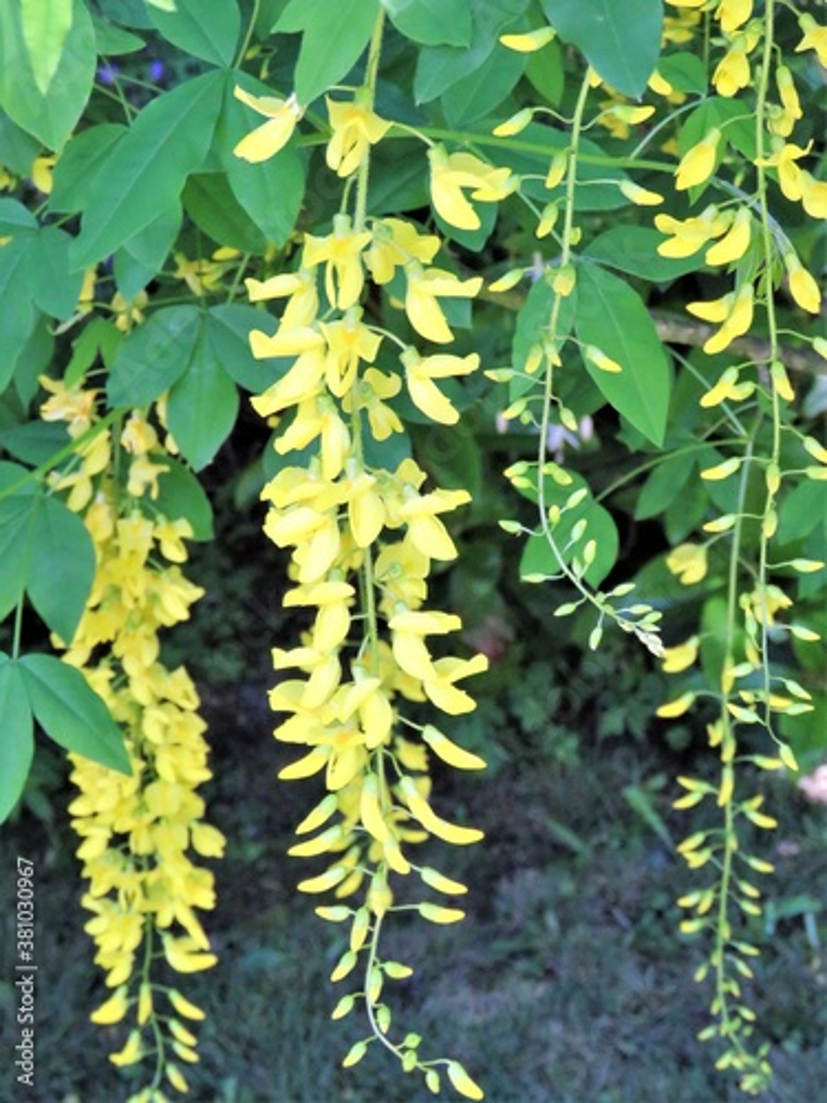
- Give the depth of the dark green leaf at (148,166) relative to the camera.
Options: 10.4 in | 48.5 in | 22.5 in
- 22.5 in
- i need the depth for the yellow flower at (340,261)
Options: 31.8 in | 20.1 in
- 20.1 in
